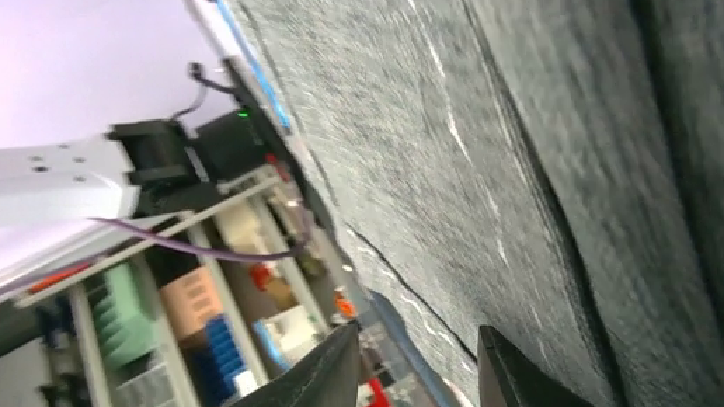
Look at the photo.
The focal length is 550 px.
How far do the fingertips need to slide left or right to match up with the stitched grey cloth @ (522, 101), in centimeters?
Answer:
right: 1.7
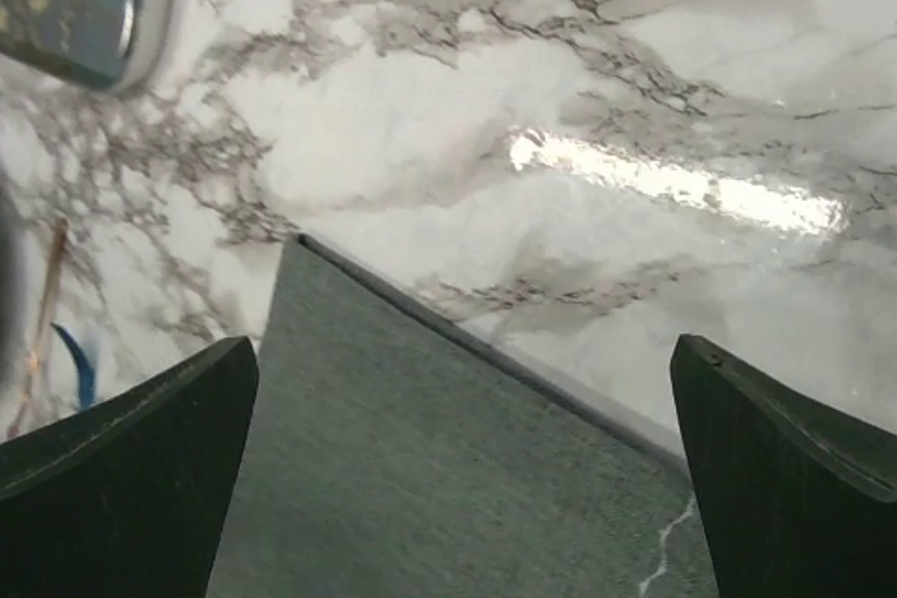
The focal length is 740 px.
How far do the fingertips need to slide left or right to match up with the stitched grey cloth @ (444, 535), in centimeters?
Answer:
left: 1.2
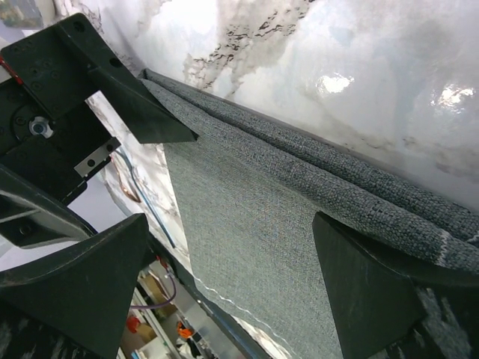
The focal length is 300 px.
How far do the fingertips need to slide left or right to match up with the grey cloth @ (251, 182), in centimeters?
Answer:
right: 1.3
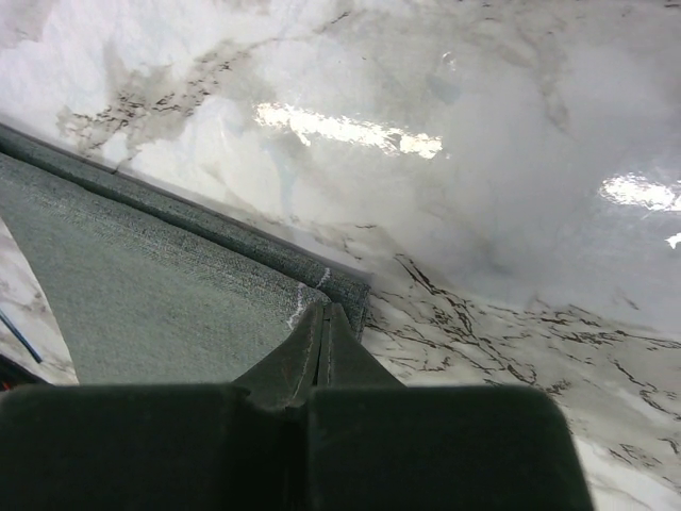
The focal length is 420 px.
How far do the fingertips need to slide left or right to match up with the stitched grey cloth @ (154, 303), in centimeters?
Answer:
left: 10.7
